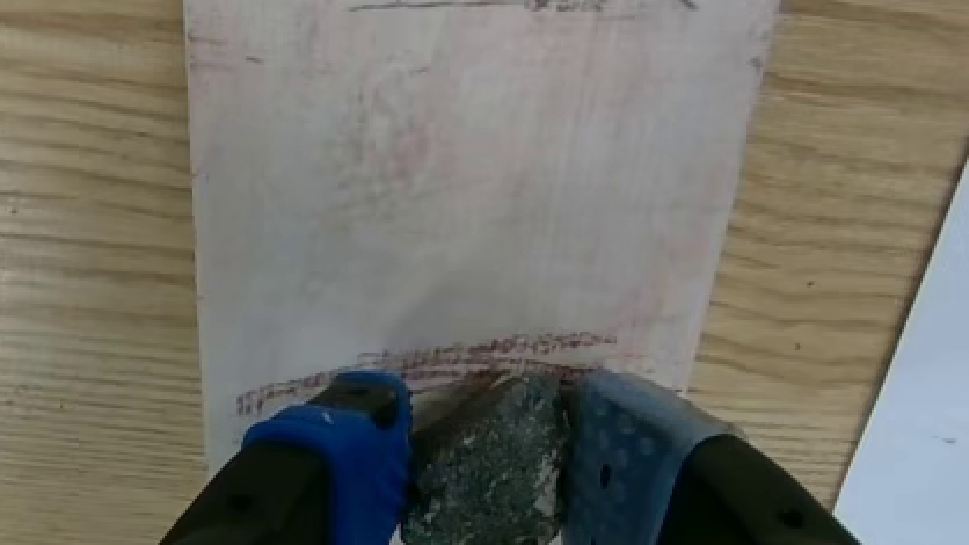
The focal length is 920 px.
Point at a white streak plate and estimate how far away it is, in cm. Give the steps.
Location: (446, 175)
Opposite edges: (191, 147), (745, 147)
Size in the image = 745 - 191 = 554 px
True size ≈ 6.1 cm
Distance = focal length · true size / size in the image = 920 · 6.1 / 554 = 10.1 cm
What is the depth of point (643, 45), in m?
0.09
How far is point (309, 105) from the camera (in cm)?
9.8
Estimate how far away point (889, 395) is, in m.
0.12
